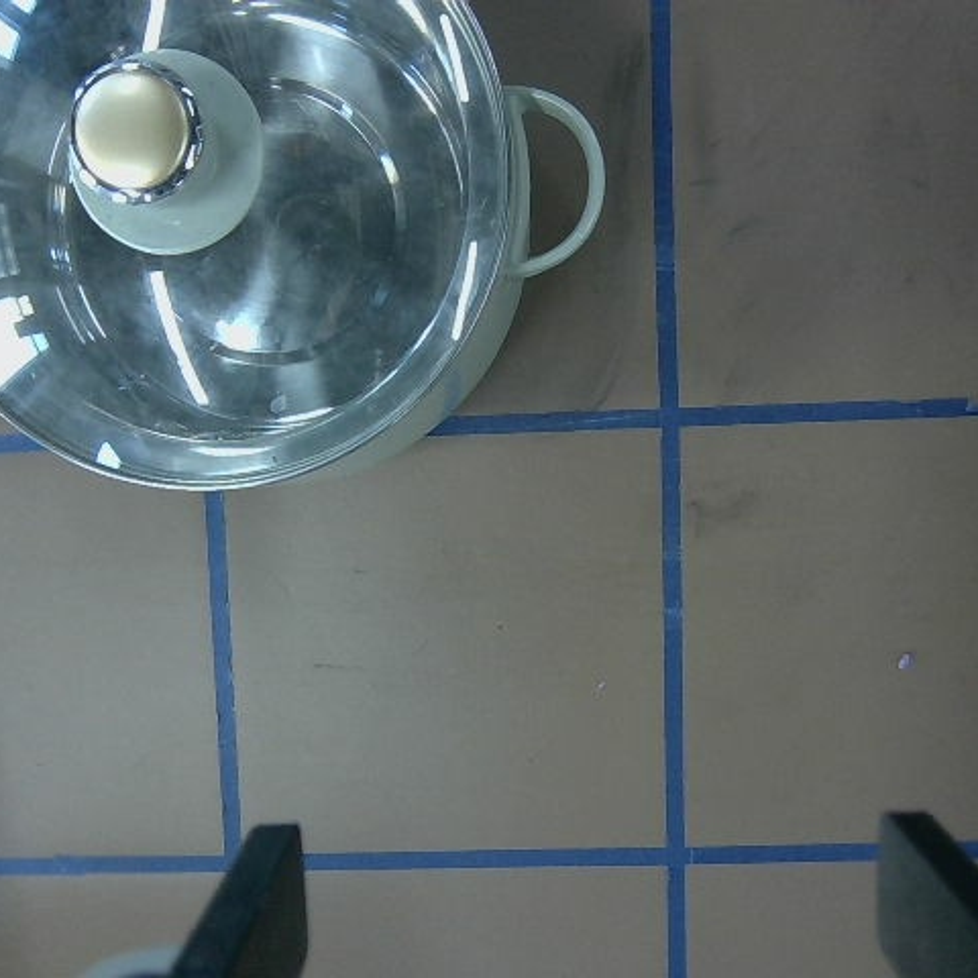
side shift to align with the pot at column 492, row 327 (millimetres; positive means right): -22
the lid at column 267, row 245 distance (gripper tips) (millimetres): 320
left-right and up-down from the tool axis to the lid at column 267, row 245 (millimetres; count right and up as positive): (-119, 140)
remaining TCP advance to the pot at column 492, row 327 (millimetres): 239
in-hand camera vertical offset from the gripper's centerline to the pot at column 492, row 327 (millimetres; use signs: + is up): 104
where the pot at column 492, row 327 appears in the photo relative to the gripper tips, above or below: above
